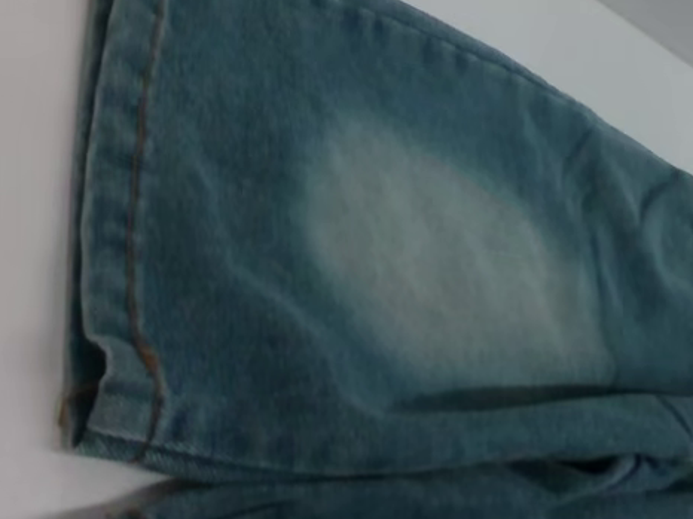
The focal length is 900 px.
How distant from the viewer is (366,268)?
1.026 feet

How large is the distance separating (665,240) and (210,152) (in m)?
0.301

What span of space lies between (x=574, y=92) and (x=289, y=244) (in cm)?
24.7

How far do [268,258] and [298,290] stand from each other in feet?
0.047

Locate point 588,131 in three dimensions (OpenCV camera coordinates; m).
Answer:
(0.121, -0.064, 0.455)

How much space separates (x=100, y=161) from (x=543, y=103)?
0.251m

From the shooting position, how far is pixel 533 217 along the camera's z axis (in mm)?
404

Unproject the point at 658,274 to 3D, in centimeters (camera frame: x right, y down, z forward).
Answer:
(15.8, 0.7, 46.6)

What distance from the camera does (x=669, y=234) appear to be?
1.627 ft

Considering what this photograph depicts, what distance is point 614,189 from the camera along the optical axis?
458mm

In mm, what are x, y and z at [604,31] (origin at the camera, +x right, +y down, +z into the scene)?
(150, -133, 530)

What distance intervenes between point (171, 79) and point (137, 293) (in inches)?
2.87

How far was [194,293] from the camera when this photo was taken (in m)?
0.244

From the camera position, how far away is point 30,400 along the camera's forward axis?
215 mm

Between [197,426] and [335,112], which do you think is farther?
[335,112]

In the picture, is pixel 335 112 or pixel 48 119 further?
pixel 335 112

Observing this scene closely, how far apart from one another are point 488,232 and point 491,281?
22mm

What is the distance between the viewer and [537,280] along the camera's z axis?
390 millimetres

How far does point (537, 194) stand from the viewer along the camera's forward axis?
16.24 inches

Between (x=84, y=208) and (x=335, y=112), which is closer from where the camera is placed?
(x=84, y=208)

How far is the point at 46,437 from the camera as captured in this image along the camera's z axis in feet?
0.707
